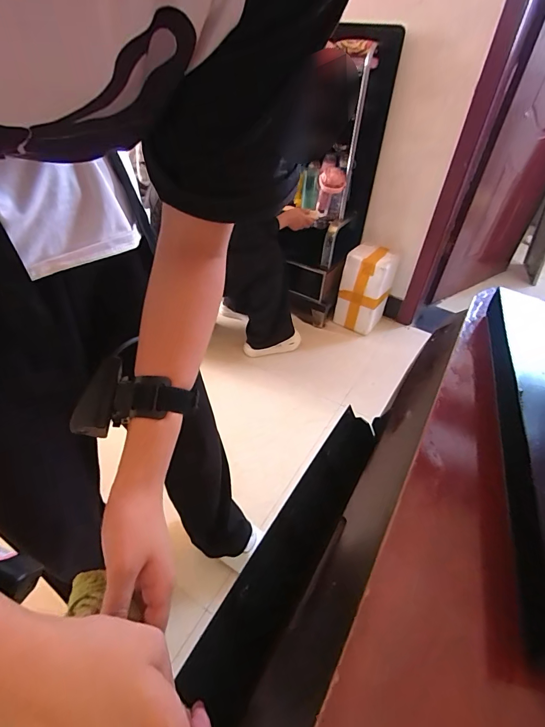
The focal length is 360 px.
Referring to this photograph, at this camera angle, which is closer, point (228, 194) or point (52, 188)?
point (228, 194)

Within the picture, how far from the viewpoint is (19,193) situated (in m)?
0.32

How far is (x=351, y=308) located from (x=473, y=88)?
0.87m

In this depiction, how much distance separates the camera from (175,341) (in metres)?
0.32

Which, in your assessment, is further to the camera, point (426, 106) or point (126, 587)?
point (426, 106)

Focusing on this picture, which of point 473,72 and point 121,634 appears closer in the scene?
point 121,634

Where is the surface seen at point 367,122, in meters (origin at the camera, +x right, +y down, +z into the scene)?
(0.373, -0.942, 1.420)

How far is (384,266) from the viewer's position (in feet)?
4.94

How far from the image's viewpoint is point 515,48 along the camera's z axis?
1.19 metres

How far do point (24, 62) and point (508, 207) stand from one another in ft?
8.42

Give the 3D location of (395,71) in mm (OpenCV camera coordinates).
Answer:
(443, -1054, 1315)

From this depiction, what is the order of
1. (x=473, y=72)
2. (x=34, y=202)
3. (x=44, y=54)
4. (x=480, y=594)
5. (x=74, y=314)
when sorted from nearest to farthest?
(x=44, y=54) → (x=480, y=594) → (x=34, y=202) → (x=74, y=314) → (x=473, y=72)

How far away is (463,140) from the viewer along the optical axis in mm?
1324

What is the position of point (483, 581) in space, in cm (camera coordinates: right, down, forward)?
(14.7, 15.2, 25.4)

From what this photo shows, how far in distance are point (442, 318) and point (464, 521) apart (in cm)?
175.3

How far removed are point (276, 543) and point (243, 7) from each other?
0.37 m

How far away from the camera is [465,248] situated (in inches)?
75.00

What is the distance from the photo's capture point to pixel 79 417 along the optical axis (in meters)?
0.31

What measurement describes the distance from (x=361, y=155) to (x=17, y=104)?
5.183 feet

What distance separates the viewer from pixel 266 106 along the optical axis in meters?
0.22

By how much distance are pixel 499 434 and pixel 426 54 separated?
1542 millimetres

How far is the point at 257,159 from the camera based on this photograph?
0.25 m

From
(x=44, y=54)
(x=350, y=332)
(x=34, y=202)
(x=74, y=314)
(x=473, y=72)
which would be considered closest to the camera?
(x=44, y=54)
